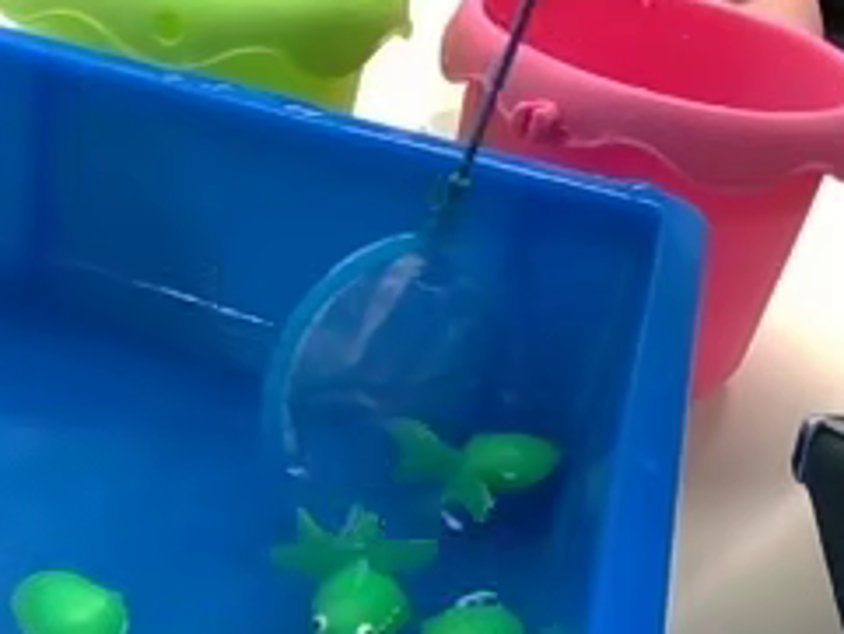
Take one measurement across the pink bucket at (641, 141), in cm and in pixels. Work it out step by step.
True size ≈ 8.3 cm
Opposite edges: (519, 63), (793, 238)
Size in the image = √((793 − 519)² + (238 − 63)²) = 325 px
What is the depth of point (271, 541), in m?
0.287
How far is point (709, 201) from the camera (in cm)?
32.9
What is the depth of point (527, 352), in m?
0.321
